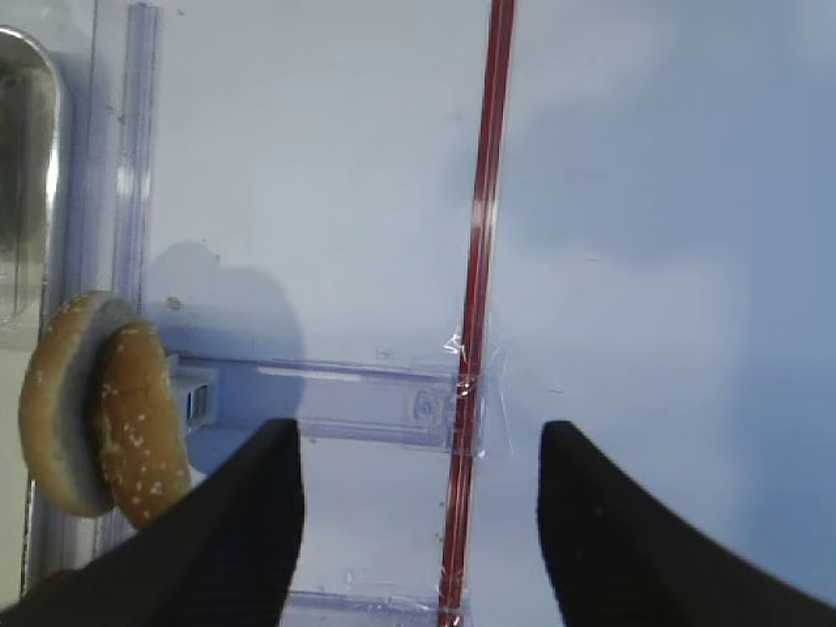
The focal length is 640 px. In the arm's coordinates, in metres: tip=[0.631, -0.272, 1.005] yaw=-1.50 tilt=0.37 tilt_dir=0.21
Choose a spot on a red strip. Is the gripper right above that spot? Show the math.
Red strip: pixel (468, 401)
Spot straight below the gripper: (438, 358)
Gap right in the image ~ 0.015 m
Gap up in the image ~ -0.021 m
Image right, in the arm's axes = (cos(yaw), sin(yaw)) = (cos(-1.50), sin(-1.50)) = (0.071, -0.997)
Image up, in the arm's axes = (-sin(yaw), cos(yaw)) = (0.997, 0.071)
Move = gap right * image right + gap up * image up = 0.015 * (0.071, -0.997) + (-0.021) * (0.997, 0.071) = (-0.020, -0.016) m
New position = tip + move = (0.631, -0.272) + (-0.020, -0.016) = (0.611, -0.288) m
Length of the move = sqrt((-0.020)**2 + (-0.016)**2) = 0.026 m
Lined up (within 0.02 m)? 0.026 >= 0.02, so no
